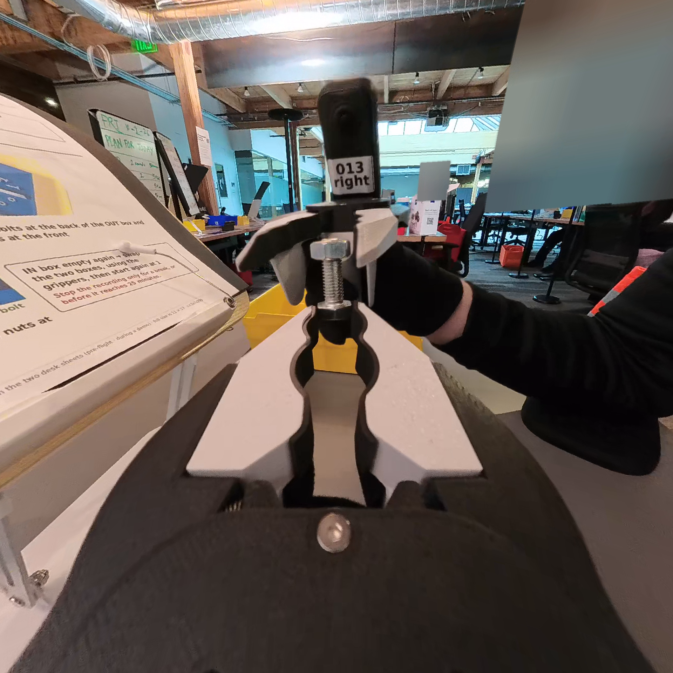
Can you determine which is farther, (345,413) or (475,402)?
(345,413)

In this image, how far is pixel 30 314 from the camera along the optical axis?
0.512 ft

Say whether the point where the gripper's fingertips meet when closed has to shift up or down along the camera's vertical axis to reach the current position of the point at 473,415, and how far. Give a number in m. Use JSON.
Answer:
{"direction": "down", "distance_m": 0.037}

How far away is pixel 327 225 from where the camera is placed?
229 mm

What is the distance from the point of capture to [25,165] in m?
0.212

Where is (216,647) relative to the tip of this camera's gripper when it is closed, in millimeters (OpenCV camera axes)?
(-16, 57, -114)

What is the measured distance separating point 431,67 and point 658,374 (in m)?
4.498

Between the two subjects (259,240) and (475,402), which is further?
(259,240)

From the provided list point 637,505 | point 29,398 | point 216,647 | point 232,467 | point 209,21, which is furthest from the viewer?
point 209,21

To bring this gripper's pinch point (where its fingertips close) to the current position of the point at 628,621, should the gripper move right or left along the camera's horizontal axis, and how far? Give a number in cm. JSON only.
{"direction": "right", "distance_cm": 19.7}

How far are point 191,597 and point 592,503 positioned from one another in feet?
1.191

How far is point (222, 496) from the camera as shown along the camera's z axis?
0.058 m

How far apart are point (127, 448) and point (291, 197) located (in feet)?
14.867

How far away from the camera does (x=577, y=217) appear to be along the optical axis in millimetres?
2924

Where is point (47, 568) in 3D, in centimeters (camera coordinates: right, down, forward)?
(-22.4, 17.9, 21.8)

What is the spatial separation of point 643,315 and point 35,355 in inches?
19.96

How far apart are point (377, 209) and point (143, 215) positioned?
228 millimetres

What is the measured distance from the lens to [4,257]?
16.5 cm

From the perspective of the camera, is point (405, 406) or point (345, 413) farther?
point (345, 413)

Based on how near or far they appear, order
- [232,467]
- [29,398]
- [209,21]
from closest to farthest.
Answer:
[232,467] → [29,398] → [209,21]

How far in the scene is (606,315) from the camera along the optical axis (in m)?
0.335

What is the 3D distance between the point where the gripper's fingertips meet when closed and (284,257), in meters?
0.062

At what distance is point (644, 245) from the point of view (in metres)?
1.904

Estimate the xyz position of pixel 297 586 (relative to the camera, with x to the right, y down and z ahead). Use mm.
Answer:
(-6, 38, 43)

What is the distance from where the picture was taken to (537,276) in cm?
386.3

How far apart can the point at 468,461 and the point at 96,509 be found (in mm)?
346

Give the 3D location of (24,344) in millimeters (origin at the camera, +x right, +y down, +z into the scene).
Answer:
(-161, 4, 146)
